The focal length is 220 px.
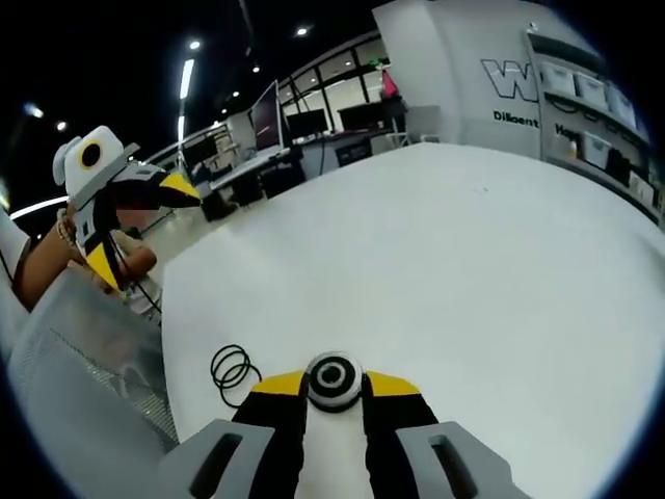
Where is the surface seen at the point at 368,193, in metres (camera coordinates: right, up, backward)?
(0.069, 0.147, -0.442)

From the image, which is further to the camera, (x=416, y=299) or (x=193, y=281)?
(x=193, y=281)

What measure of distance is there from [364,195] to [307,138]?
241.7cm

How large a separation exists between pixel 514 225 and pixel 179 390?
480 millimetres

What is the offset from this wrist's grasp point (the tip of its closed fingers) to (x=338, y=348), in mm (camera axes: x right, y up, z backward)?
(-2, -8, -47)

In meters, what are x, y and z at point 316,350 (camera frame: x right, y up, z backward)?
(-0.016, -0.073, -0.176)

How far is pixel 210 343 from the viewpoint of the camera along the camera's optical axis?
0.204 meters

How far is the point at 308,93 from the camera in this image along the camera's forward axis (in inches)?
131.45

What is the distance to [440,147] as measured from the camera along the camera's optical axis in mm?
781

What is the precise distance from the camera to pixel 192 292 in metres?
0.295

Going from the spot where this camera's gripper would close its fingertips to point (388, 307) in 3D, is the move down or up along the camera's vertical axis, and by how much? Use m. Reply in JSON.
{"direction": "up", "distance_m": 0.022}

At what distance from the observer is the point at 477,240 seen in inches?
9.45

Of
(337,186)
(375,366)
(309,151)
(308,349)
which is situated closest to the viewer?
(375,366)

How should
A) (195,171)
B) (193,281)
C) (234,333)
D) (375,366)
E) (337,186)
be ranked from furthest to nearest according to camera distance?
(195,171) → (337,186) → (193,281) → (234,333) → (375,366)

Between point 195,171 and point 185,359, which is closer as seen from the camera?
point 185,359

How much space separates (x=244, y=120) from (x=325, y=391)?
5889 mm

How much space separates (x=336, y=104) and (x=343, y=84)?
424mm

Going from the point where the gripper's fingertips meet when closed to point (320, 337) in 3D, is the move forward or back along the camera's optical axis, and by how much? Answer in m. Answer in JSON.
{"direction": "forward", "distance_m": 0.061}

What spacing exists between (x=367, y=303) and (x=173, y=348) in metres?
0.243

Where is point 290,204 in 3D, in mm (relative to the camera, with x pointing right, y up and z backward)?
(-106, 142, -501)

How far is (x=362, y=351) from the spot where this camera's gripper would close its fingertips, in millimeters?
45

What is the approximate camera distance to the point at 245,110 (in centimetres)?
408.6

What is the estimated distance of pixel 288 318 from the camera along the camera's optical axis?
213 millimetres

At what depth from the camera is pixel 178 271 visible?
0.375 m

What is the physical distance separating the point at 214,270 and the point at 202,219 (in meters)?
3.797

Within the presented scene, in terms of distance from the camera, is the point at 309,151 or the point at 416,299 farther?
the point at 309,151

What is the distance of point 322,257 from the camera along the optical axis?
0.288 metres
